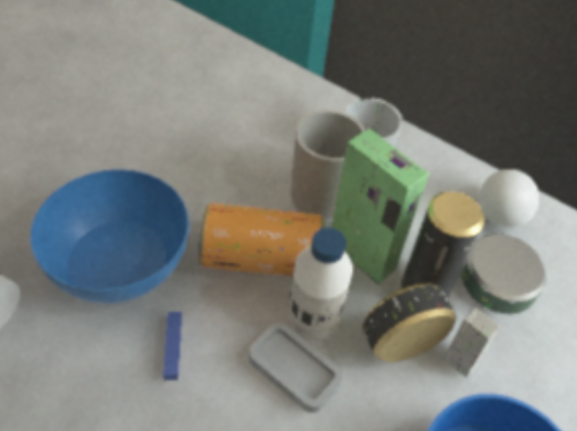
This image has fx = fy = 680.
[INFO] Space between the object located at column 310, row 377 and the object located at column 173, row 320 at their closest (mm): 64mm
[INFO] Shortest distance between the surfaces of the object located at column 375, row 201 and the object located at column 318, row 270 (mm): 51mm
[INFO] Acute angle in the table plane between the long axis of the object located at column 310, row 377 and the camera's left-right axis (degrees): 41 deg
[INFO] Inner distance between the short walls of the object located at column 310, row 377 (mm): 73mm
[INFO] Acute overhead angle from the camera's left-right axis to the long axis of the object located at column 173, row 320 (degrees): 87 deg
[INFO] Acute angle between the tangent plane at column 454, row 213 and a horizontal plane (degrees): 0 deg
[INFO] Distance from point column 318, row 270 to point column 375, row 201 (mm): 95mm
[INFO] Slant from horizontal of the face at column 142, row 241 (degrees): 0 deg
